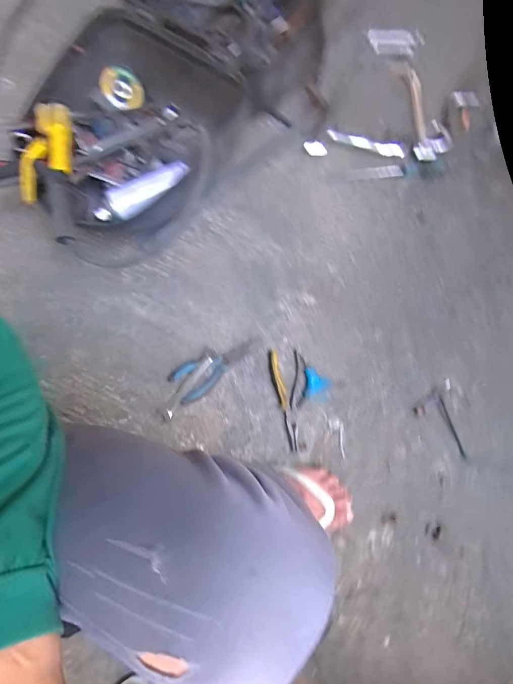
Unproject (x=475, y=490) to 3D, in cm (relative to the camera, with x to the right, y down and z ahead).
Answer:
(38.8, 26.2, 65.9)

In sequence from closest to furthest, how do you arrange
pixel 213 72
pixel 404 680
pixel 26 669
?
pixel 26 669 < pixel 404 680 < pixel 213 72

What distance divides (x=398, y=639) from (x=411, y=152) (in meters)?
0.92

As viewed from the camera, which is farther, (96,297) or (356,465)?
(96,297)

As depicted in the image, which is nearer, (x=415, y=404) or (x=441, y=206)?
(x=415, y=404)

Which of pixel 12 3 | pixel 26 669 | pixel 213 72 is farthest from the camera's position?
pixel 12 3

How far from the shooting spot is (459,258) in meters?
0.77

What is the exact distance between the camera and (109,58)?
29.04 inches

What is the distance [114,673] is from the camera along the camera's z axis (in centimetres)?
62.2

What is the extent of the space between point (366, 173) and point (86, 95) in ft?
1.96

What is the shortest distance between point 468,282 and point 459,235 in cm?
10.0

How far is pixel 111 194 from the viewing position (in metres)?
0.66

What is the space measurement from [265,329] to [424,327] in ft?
1.05

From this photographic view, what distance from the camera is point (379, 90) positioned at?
0.71m

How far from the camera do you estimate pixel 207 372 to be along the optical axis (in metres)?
0.73

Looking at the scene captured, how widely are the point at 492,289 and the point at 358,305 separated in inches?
10.91

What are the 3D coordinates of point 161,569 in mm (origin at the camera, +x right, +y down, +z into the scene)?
(-57, 137, 225)

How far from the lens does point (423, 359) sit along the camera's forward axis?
0.73 meters

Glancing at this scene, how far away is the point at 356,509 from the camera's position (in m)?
0.66

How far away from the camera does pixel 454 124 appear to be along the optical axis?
799 mm

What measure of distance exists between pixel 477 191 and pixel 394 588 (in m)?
0.79

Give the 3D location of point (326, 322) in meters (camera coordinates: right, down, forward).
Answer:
(0.139, -0.040, 0.739)

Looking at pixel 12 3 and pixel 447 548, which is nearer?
pixel 447 548
